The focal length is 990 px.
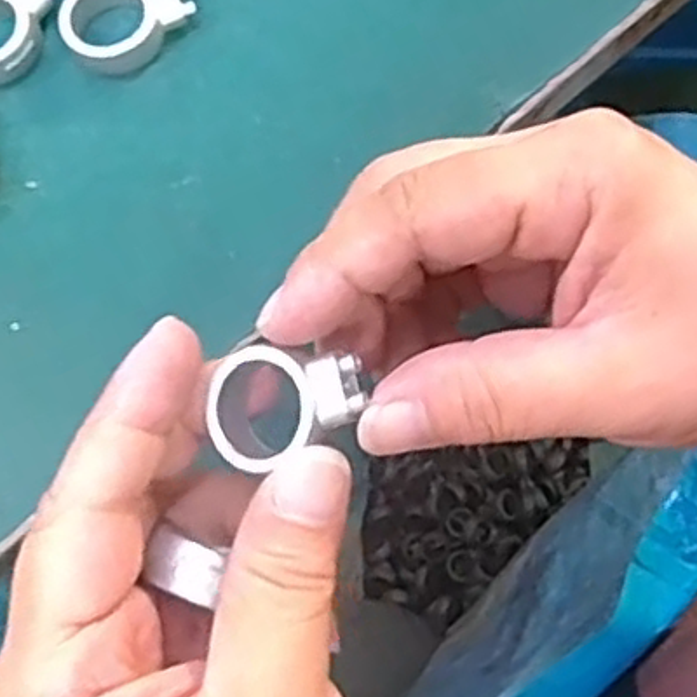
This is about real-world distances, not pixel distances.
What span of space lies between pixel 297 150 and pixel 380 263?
77 millimetres

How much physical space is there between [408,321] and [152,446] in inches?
2.44

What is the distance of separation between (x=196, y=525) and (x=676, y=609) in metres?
0.164

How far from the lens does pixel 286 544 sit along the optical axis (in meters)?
0.199

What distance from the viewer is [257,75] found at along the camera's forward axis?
264mm

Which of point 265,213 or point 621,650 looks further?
point 621,650

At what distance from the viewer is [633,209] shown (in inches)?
7.13

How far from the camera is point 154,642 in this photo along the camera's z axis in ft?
0.691

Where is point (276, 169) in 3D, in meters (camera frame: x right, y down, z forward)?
(-0.018, -0.047, 0.257)

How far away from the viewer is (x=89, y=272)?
254mm

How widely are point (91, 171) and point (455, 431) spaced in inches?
4.96

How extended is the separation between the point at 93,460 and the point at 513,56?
14.6 cm

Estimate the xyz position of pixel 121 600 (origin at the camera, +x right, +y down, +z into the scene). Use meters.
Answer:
(-0.042, 0.047, 0.204)

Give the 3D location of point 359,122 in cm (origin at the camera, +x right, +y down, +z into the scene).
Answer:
(0.3, -6.0, 25.8)

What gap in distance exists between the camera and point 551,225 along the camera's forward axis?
7.31 inches

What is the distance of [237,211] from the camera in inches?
10.03

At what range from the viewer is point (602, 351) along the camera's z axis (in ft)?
0.615

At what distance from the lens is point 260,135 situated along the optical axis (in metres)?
0.259

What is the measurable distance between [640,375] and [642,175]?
1.51 inches
